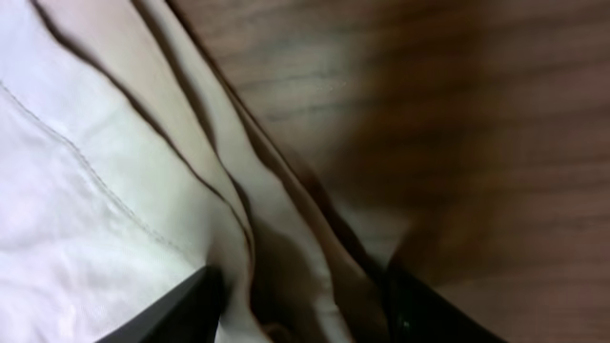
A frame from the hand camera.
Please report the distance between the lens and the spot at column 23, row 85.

9.3 cm or so.

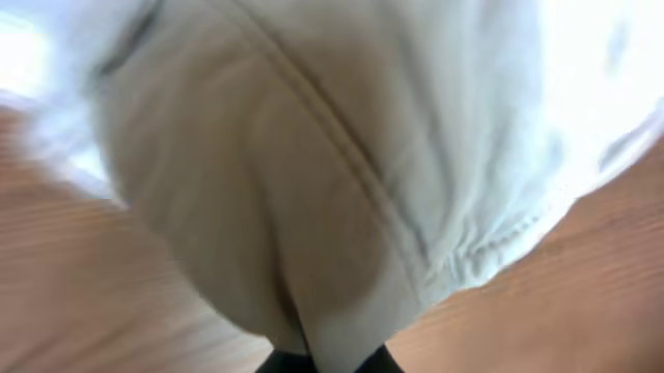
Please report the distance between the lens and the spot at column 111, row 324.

20.7 cm or so.

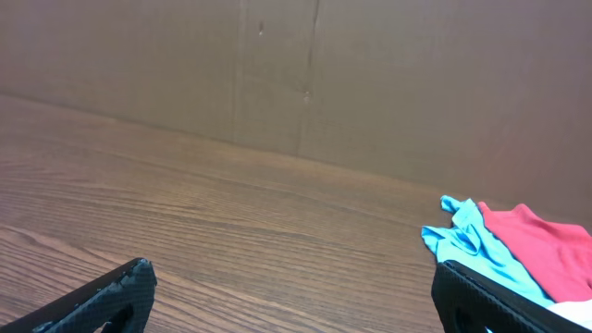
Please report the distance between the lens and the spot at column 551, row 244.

45.1 cm or so.

